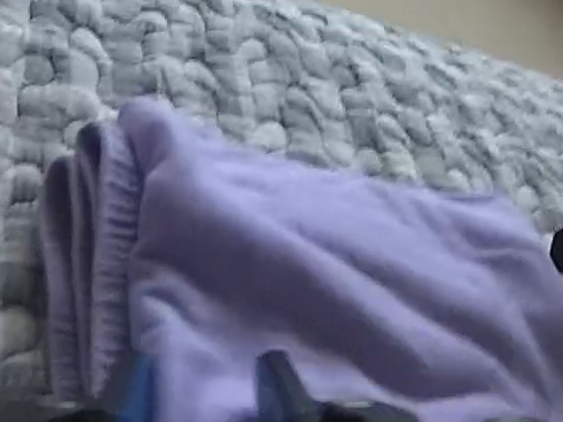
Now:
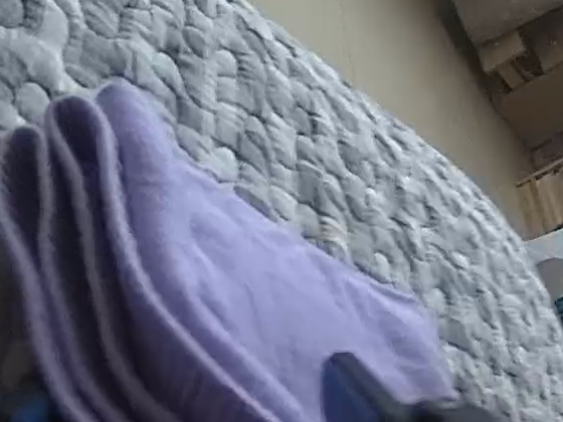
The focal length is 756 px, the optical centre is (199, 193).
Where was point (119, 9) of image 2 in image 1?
[139, 38]
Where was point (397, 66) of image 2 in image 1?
out of view
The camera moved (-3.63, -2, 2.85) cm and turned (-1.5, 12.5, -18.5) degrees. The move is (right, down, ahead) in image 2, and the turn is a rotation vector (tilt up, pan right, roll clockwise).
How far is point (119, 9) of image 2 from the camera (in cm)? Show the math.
In image 1: (139, 38)
Lens distortion: small
Corrected for the turn = (139, 38) rotated by (1.5, -12.5, 18.5) degrees = (28, -27)
Parallax in x = 28 - 119 = -91 px
Pixels from centre = 28 - 199 = -171 px
Depth = (focal length * move right - pixels from centre * move ahead) / parallax = (756 * (-3.63) - (-171) * 2.85) / (-91) = (-2744.28 - (-487.35)) / (-91) = -2256.93 / (-91) = 24.8 cm
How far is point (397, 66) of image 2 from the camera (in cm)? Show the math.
In image 1: out of view, so can't triangulate
Depth by eye ≈ 177.7 cm
